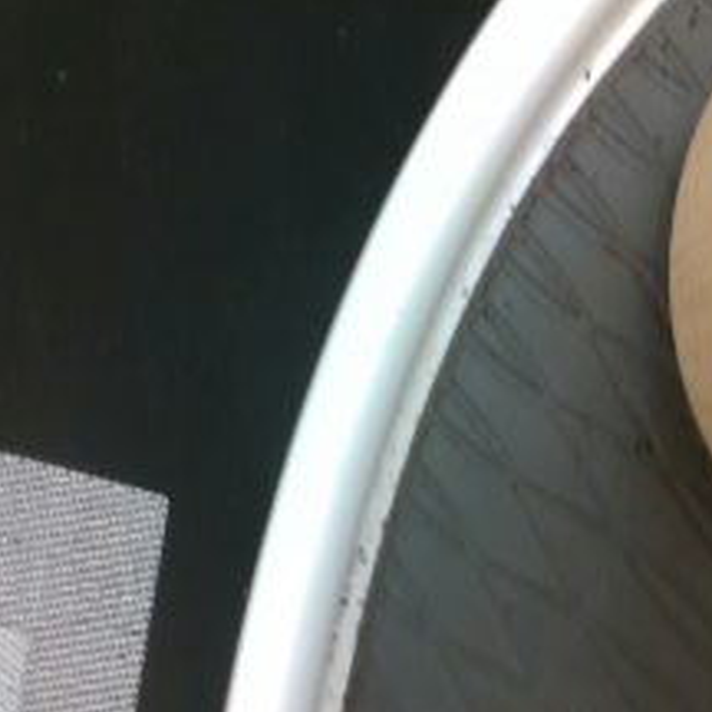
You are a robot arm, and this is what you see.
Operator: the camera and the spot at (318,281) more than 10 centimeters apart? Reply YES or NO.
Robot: YES
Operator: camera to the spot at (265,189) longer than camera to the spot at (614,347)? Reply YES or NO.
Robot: YES
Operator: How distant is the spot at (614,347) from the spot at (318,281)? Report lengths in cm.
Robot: 19.5
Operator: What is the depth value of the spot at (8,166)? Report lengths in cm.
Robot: 32.9
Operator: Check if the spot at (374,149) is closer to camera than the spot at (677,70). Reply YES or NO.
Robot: NO
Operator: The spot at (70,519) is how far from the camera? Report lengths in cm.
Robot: 31.2
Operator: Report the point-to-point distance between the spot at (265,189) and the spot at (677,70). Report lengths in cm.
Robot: 20.9
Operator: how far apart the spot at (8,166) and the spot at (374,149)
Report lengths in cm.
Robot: 14.6
